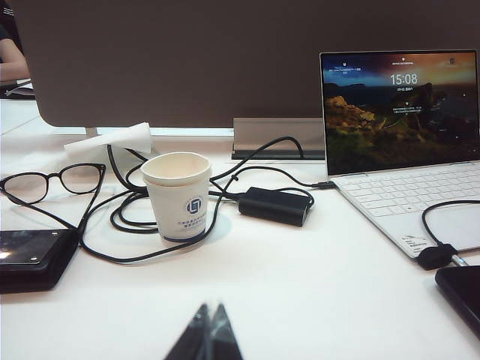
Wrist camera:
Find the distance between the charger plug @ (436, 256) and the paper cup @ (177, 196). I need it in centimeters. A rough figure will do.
Straight line: 28cm.
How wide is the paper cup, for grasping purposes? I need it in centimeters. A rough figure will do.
About 6cm.
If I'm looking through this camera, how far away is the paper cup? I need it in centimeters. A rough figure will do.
Estimated at 35cm.
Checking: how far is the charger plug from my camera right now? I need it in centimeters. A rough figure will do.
Depth: 36cm.
